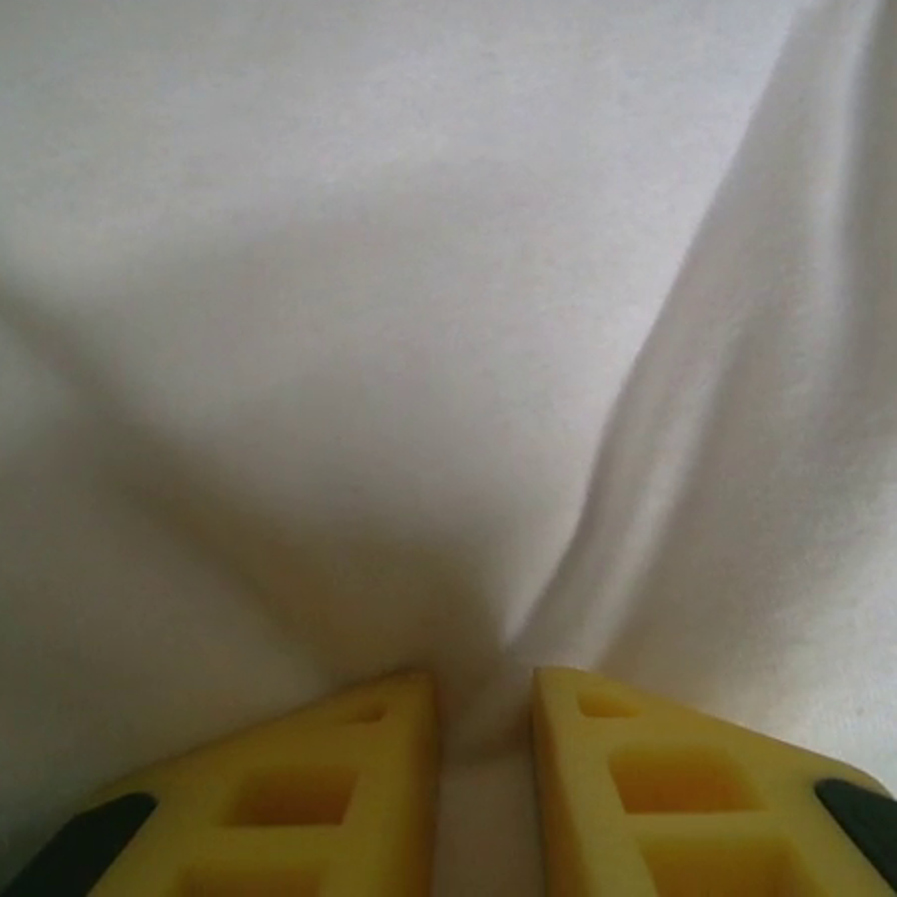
For the fingertips to be even with the t-shirt seen at (422, 300), the arm must advance 2cm.
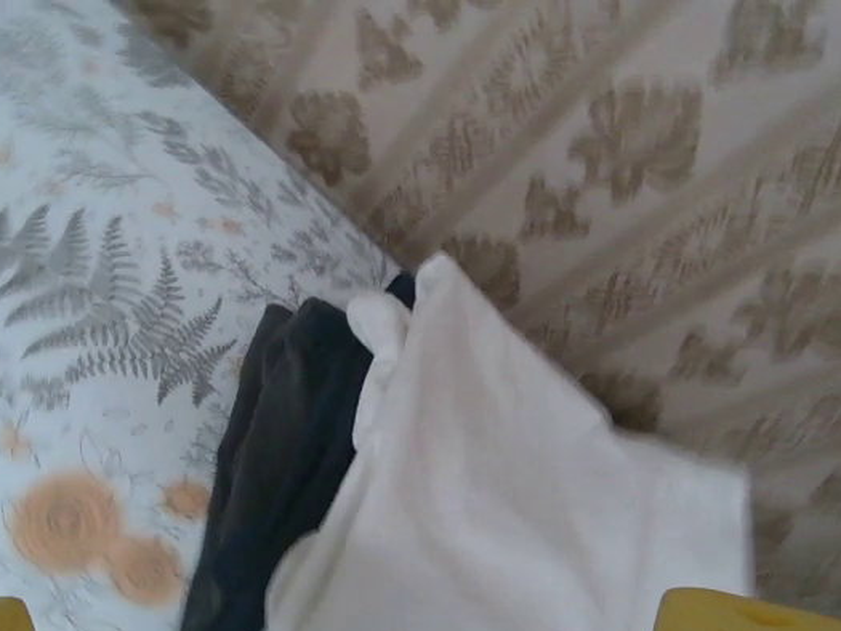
For the fingertips to be even with the folded t-shirt seen at (494, 561), the arm must advance 13cm.
